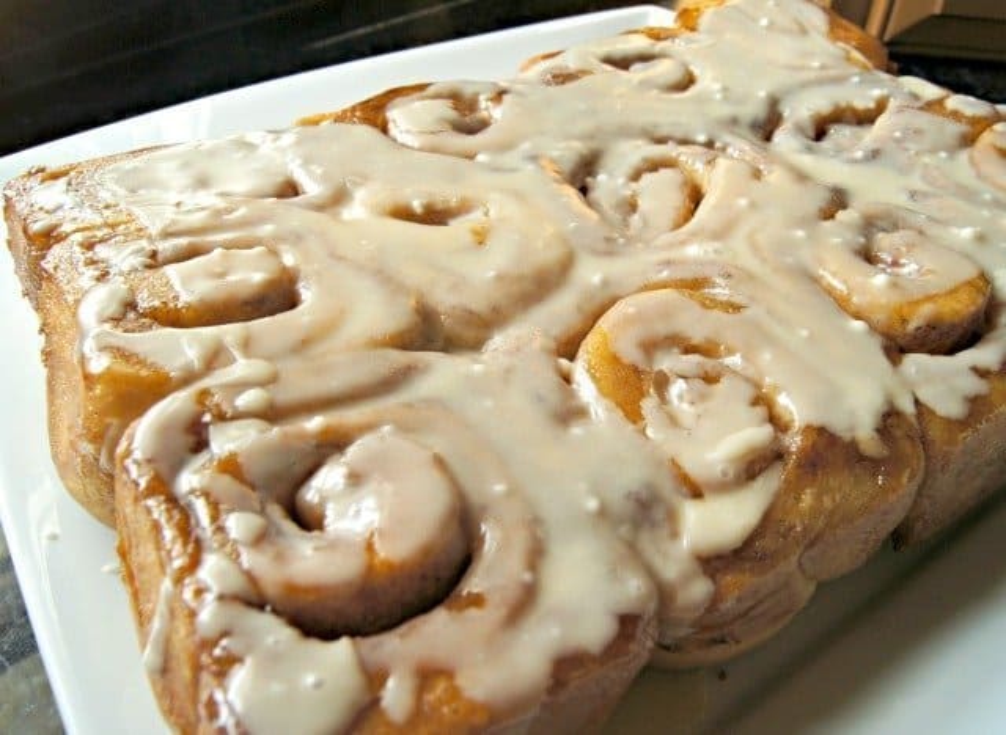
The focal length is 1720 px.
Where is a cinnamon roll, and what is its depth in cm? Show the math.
Location: (750, 454)
Edge pixels: (665, 288), (816, 580)
Size in pixels = √((816 − 665)² + (580 − 288)²) = 329 px
Actual size ≈ 7.5 cm
Depth = focal length × actual size ÷ size in pixels = 1720 × 7.5 ÷ 329 = 39.2 cm
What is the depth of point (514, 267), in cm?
41.8
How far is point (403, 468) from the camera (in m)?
0.358
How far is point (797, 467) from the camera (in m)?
0.387
